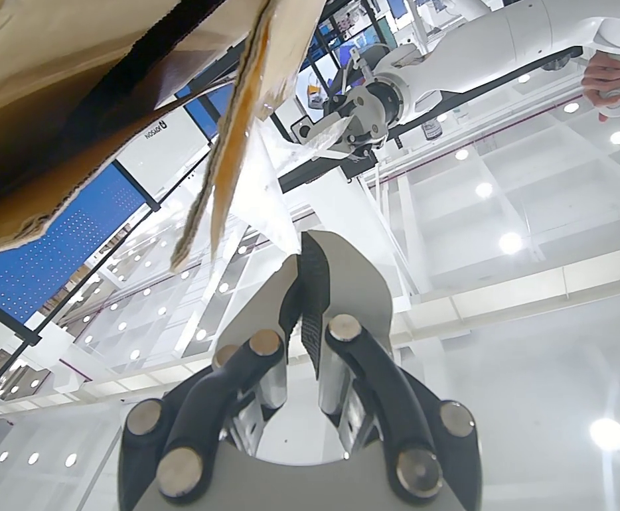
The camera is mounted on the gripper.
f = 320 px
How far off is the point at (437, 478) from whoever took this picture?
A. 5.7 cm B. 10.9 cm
A
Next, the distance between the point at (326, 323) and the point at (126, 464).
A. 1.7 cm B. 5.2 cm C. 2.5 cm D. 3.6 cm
B
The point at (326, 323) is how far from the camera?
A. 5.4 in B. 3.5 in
B
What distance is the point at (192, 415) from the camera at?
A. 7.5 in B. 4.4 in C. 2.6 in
C
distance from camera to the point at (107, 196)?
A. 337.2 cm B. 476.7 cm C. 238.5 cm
C
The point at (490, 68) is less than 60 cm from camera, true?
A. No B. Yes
B
